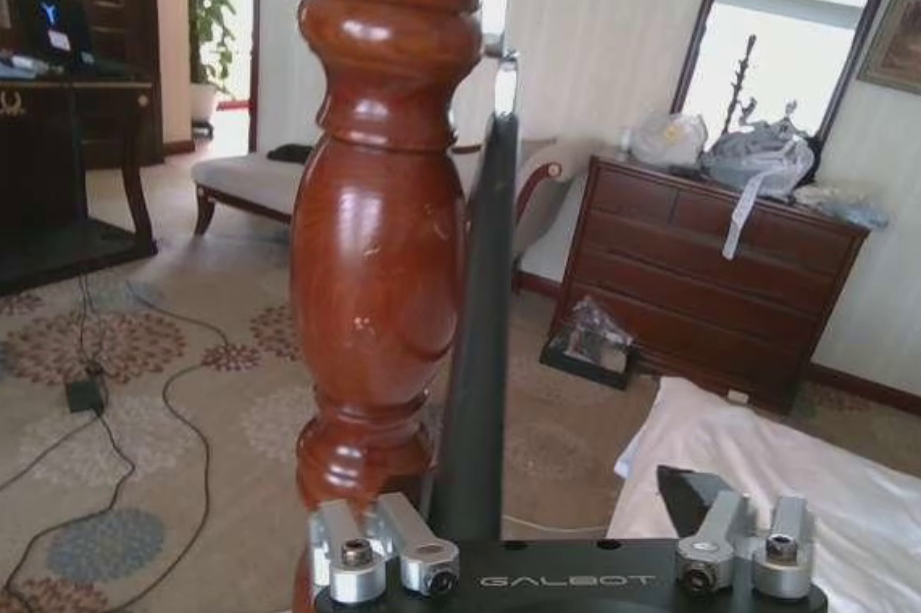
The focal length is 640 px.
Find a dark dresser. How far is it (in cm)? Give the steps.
Pixel: (713, 321)
Edges: (573, 239), (826, 321)
Span in the image = sqrt((826 - 573)**2 + (321 - 239)**2) = 266 px
Actual span ~ 114.7 cm
Distance = focal length * actual span / span in the image = 640 * 114.7 / 266 = 276.0 cm
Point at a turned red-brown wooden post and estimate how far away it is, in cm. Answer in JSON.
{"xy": [391, 28], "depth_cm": 22.9}
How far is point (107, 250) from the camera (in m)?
2.81
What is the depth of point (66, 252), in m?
2.69
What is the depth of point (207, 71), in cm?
488.4
